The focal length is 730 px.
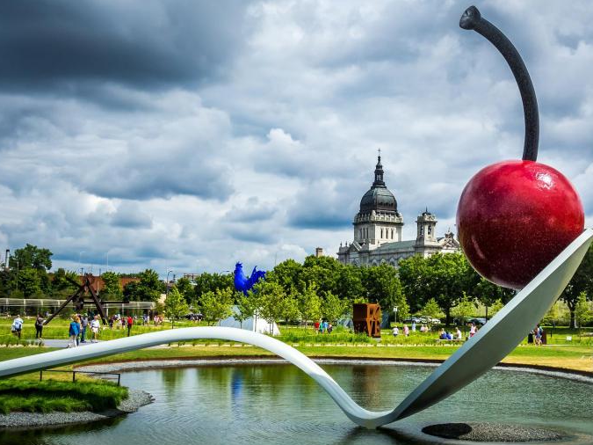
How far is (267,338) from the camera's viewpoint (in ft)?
50.6

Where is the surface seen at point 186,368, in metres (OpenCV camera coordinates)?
(-3.95, 5.28, 26.40)

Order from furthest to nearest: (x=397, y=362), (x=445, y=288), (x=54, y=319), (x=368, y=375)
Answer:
(x=445, y=288) > (x=54, y=319) > (x=397, y=362) > (x=368, y=375)

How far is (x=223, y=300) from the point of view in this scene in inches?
1824

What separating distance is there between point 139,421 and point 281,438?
3.43m

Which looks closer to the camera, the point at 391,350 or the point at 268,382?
the point at 268,382

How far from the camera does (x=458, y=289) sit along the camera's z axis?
76.4 m

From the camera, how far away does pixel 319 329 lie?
49.5 metres

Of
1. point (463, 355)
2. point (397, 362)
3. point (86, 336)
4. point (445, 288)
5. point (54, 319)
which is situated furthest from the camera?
point (445, 288)

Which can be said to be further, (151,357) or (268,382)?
(151,357)

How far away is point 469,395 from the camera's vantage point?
1946 cm

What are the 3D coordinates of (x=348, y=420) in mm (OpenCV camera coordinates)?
(1086, 4144, 15114)

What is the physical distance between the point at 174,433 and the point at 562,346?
31.5 m

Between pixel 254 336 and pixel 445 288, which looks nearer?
pixel 254 336

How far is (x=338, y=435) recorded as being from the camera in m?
13.5

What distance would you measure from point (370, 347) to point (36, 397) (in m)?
22.7

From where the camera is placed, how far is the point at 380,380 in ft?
76.5

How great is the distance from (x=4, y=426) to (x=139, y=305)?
67103 millimetres

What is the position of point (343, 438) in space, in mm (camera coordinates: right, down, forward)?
(857, 3961, 13273)

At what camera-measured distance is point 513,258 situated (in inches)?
464

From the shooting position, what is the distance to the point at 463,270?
76.7 meters

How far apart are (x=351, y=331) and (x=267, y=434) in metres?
34.2

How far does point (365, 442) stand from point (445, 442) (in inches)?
57.0
